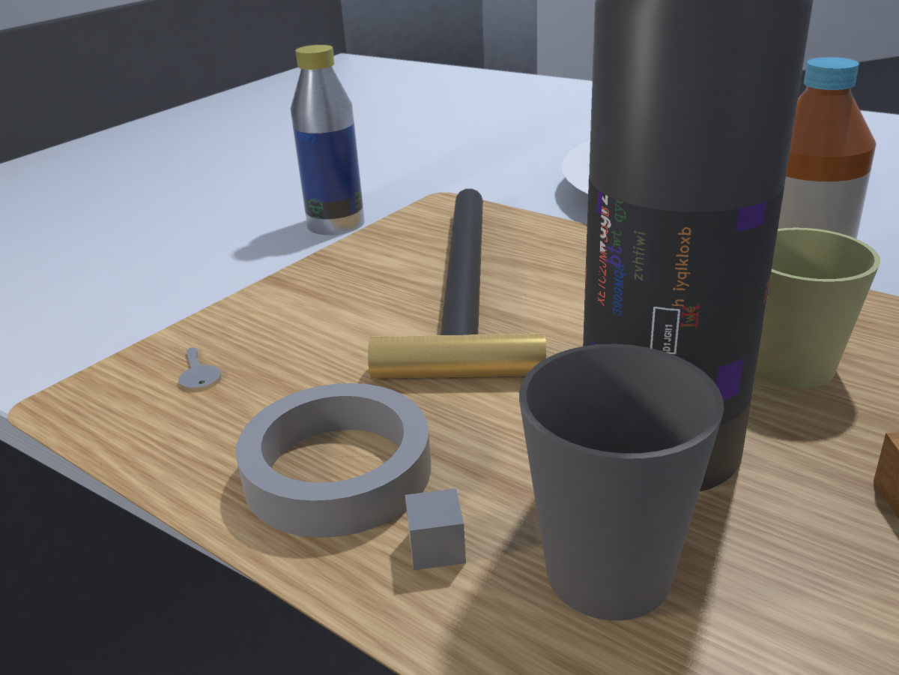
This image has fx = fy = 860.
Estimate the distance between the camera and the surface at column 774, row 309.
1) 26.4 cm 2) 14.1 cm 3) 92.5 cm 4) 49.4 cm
4) 49.4 cm
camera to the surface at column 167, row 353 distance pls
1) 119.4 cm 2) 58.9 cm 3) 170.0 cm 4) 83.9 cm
2) 58.9 cm
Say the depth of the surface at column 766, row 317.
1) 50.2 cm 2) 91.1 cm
1) 50.2 cm
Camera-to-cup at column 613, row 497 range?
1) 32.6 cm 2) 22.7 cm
1) 32.6 cm
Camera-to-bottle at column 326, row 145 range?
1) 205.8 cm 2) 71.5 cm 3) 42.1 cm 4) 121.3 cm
2) 71.5 cm
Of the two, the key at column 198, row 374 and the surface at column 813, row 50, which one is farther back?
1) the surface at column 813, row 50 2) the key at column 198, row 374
1) the surface at column 813, row 50
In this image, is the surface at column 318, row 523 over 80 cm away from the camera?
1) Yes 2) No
2) No
